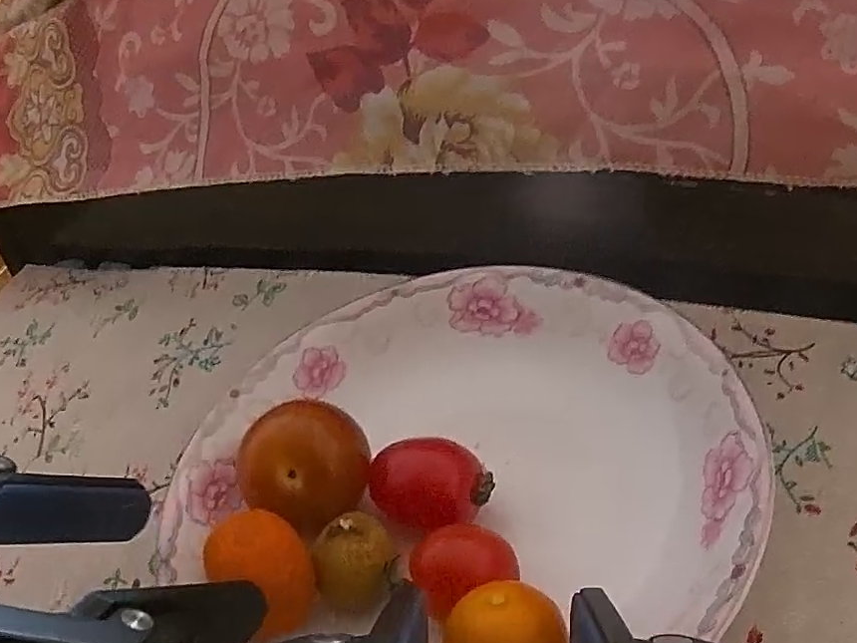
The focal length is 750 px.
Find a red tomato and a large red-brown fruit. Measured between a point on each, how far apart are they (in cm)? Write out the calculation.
Red tomato: pixel (429, 484), depth ≈ 21.1 cm
Large red-brown fruit: pixel (302, 462), depth ≈ 21.0 cm
Difference in the image plane ≈ 3.8 cm
Depth difference = 21.1 - 21.0 = 0.1 cm
Distance = sqrt(difference in the image plane^2 + depth difference^2) = sqrt(3.8^2 + 0.1^2) = 3.8 cm
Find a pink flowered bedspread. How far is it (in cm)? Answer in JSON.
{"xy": [750, 30], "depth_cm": 21.0}
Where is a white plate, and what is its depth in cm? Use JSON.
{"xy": [618, 435], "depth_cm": 23.3}
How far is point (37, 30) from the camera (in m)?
0.316
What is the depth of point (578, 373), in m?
0.251
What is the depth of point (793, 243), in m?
0.251
